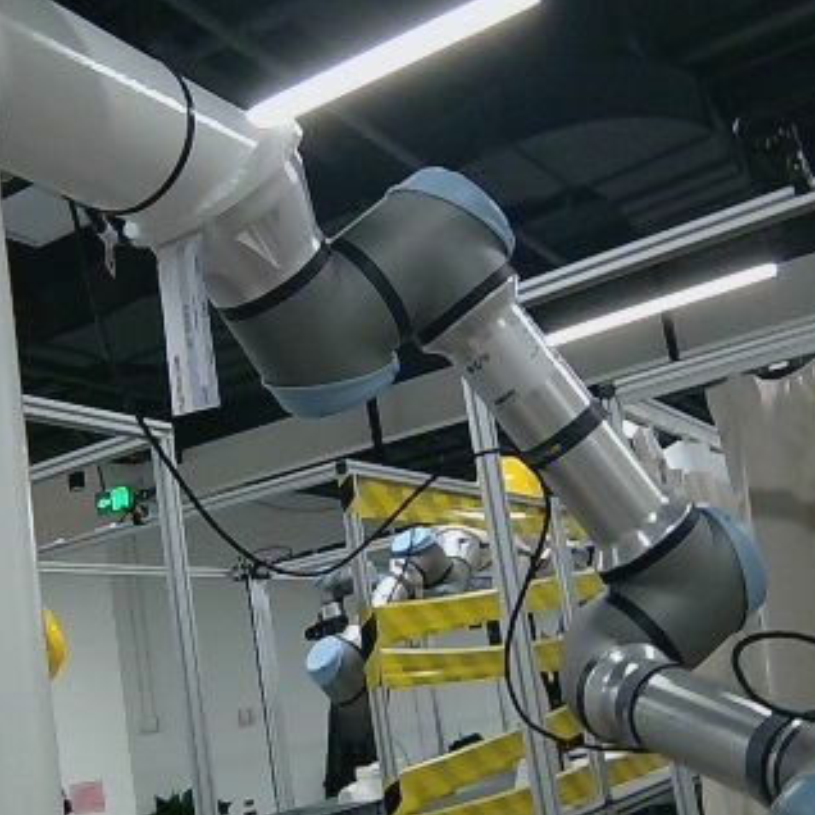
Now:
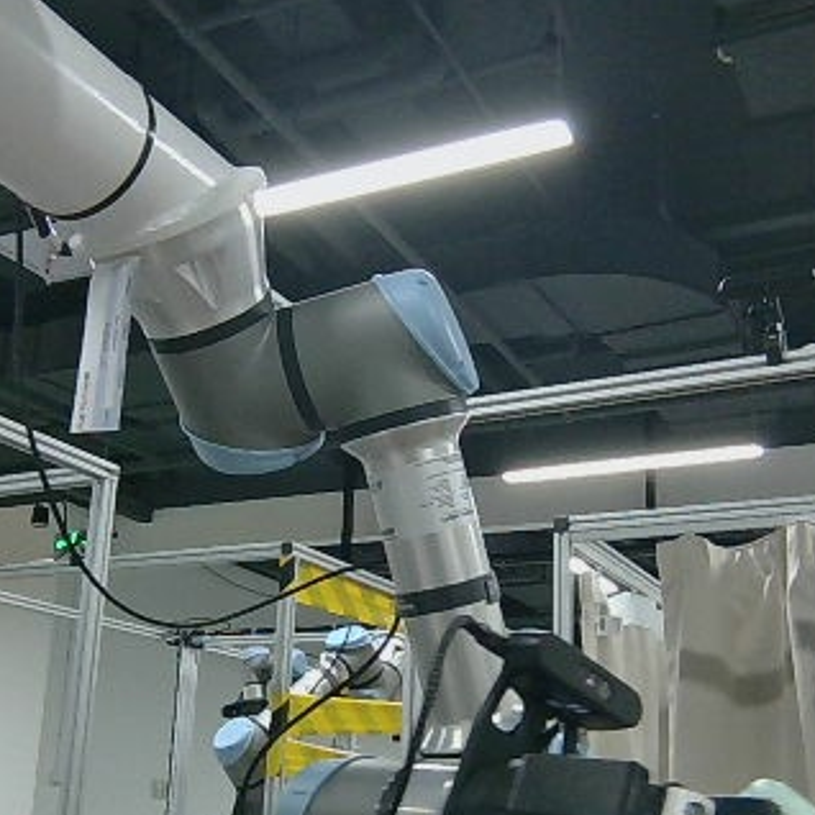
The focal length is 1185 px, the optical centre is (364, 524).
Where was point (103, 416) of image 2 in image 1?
[202, 394]
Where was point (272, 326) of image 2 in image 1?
[330, 268]
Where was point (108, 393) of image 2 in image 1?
[201, 371]
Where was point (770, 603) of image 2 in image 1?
out of view
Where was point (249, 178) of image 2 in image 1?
[286, 132]
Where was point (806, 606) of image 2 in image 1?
out of view
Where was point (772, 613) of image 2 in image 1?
out of view
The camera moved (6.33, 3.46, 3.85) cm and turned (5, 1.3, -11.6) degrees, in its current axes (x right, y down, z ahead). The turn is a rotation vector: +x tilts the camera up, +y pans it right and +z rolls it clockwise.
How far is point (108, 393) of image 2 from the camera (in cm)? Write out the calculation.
Match in image 1: (201, 371)
Lens distortion: small
Corrected for the turn = (201, 371) rotated by (-5, -1.3, 11.6) degrees = (199, 442)
Shift in x = 199 - 108 = 91 px
Pixels from centre = 199 - 364 = -165 px
Depth = (focal length * move right - pixels from centre * move ahead) / shift = (1185 * 6.33 - (-165) * 3.85) / 91 = (7501.05 - (-635.25)) / 91 = 8136.3 / 91 = 89.4 cm
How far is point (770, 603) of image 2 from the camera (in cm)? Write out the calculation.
Match in image 1: out of view, so can't triangulate
Estimated depth ≈ 208.6 cm
